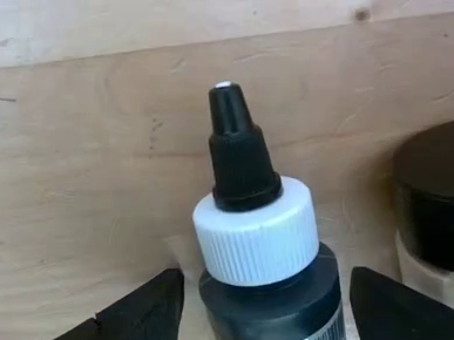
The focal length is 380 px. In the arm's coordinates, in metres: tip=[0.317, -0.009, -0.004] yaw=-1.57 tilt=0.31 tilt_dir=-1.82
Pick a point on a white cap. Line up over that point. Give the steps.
White cap: pixel (259, 242)
Spot straight below the gripper: (262, 281)
Offset right in the image ≈ -0.010 m
Offset up in the image ≈ 0.025 m
Image right, in the arm's axes = (cos(yaw), sin(yaw)) = (cos(-1.57), sin(-1.57)) = (0.001, -1.000)
Image up, in the arm's axes = (-sin(yaw), cos(yaw)) = (1.000, 0.001)
Move = offset right * image right + offset up * image up = -0.010 * (0.001, -1.000) + 0.025 * (1.000, 0.001) = (0.025, 0.010) m
Target = tip + move = (0.317, -0.009) + (0.025, 0.010) = (0.342, 0.001) m
Distance to move = sqrt(0.025^2 + 0.010^2) = 0.027 m
Lined up to begin with (within 0.02 m)? 0.027 >= 0.02, so no
